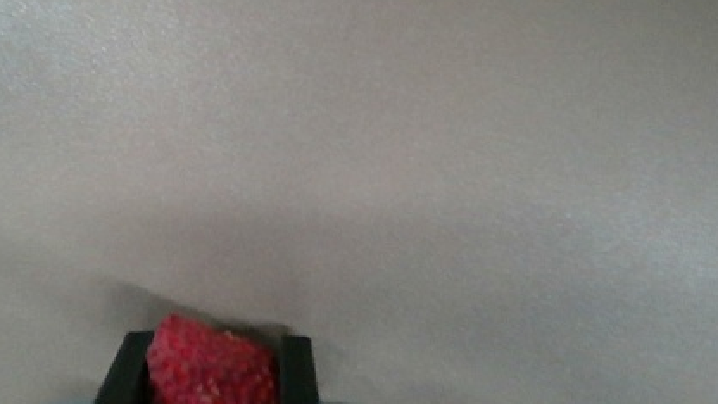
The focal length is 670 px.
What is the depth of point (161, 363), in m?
0.14
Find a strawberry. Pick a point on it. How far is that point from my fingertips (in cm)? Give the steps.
Where the fingertips would meet: pixel (221, 375), depth ≈ 16.4 cm
Strawberry: pixel (216, 389), depth ≈ 13.1 cm
Forward = object depth - fingertip depth = 13.1 - 16.4 = -3.3 cm
Right of the fingertips ≈ 0.1 cm
Down from the fingertips ≈ -0.9 cm
Distance = √(forward² + right² + down²) = √((-3.3)² + 0.1² + (-0.9)²) = 3.4 cm
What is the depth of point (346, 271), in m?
0.16
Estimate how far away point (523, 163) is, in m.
0.16
